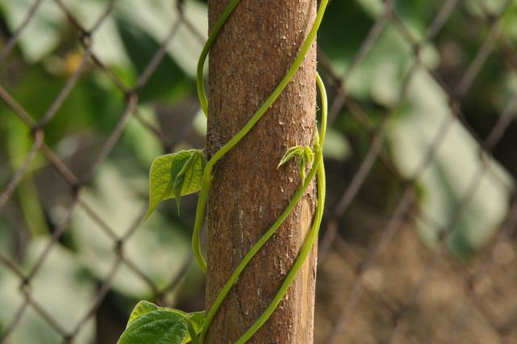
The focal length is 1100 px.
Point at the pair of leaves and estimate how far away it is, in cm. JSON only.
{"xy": [175, 176], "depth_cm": 41.5}
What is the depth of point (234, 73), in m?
0.396
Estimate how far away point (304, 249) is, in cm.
40.4
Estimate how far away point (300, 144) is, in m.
0.400
